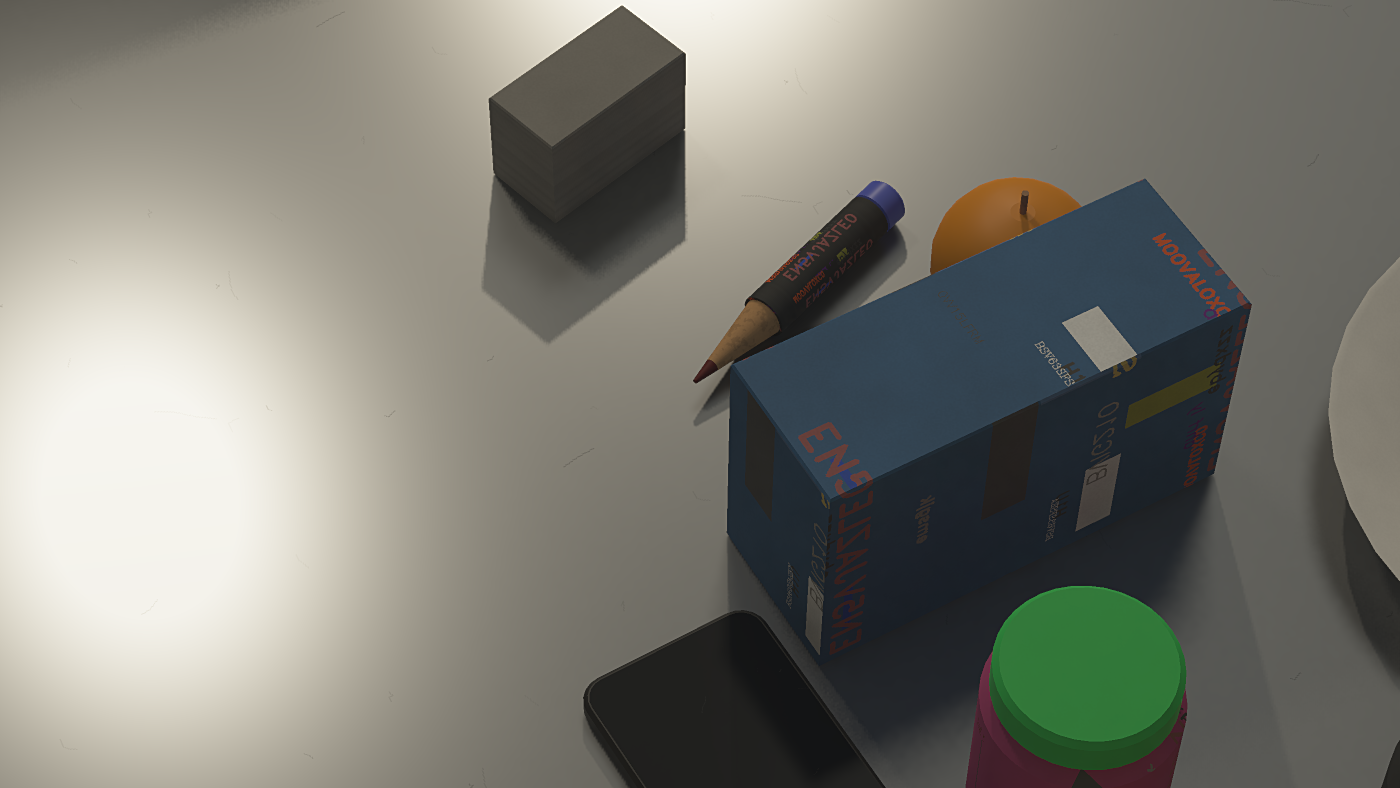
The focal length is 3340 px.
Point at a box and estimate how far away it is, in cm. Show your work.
Pixel: (981, 418)
Opposite edges: (730, 537), (1238, 289)
Size in pixels = sqrt((1238 - 730)^2 + (537 - 289)^2) = 565 px
Physical size: about 18.9 cm
Distance = focal length * physical size / size in pixels = 3340 * 18.9 / 565 = 111.7 cm
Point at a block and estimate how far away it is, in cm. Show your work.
Pixel: (588, 113)
Opposite edges: (499, 177), (677, 47)
Size in pixels = sqrt((677 - 499)^2 + (177 - 47)^2) = 220 px
Physical size: about 8.1 cm
Distance = focal length * physical size / size in pixels = 3340 * 8.1 / 220 = 123.0 cm
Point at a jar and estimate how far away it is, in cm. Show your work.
Pixel: (1080, 696)
Opposite edges: (979, 687), (1185, 687)
Size in pixels = 1185 - 979 = 206 px
Physical size: about 6.2 cm
Distance = focal length * physical size / size in pixels = 3340 * 6.2 / 206 = 100.5 cm
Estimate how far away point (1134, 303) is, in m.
1.077
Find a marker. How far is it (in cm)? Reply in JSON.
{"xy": [809, 272], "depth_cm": 118.6}
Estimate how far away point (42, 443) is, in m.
1.160
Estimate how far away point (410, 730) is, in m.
1.092
